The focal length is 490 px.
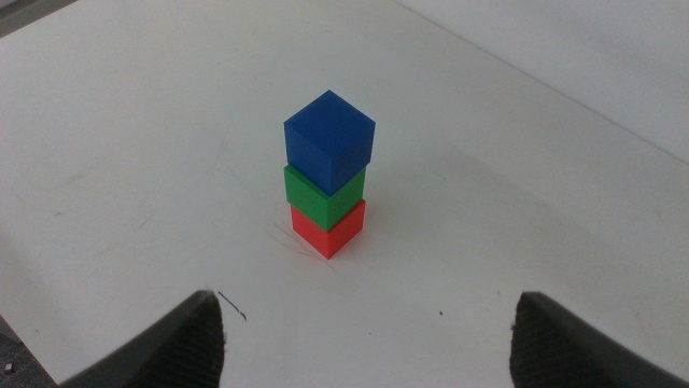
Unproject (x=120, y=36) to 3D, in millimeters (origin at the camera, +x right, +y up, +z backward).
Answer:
(-284, 198, -619)

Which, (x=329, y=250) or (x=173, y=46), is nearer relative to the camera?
(x=329, y=250)

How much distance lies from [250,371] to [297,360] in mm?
40

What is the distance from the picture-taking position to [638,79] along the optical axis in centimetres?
54.0

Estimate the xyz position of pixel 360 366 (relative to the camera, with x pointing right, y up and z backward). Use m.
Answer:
(0.013, -0.149, -0.418)

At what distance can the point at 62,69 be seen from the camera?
0.59 m

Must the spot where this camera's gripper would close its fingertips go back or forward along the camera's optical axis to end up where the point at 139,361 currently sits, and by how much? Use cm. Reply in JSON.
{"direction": "back", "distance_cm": 3.7}

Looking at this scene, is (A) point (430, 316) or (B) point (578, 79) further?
(B) point (578, 79)

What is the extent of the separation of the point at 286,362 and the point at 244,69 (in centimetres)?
35.2

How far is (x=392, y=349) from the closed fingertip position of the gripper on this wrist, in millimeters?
327

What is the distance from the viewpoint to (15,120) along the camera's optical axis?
1.791ft

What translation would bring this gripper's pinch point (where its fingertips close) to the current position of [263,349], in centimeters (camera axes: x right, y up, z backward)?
(-7.7, -10.4, -30.4)

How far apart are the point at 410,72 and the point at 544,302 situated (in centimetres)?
52.6

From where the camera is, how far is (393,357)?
423 mm

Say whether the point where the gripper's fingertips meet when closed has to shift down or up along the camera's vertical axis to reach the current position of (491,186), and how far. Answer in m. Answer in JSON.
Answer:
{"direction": "up", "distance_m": 0.038}

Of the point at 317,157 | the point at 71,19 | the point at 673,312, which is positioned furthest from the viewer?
the point at 71,19

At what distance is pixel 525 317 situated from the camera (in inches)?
4.36

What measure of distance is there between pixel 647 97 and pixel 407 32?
0.961ft

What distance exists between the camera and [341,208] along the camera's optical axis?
1.399 feet

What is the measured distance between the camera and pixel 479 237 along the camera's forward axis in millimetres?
491

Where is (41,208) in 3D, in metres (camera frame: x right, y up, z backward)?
(-0.303, -0.016, -0.489)

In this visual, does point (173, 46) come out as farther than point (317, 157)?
Yes

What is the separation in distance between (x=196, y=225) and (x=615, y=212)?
434 mm

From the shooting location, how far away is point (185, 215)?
0.49 meters

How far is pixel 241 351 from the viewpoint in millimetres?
421

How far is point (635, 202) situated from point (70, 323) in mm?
571

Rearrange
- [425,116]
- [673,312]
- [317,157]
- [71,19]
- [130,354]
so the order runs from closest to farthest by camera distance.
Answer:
[130,354] → [317,157] → [673,312] → [425,116] → [71,19]
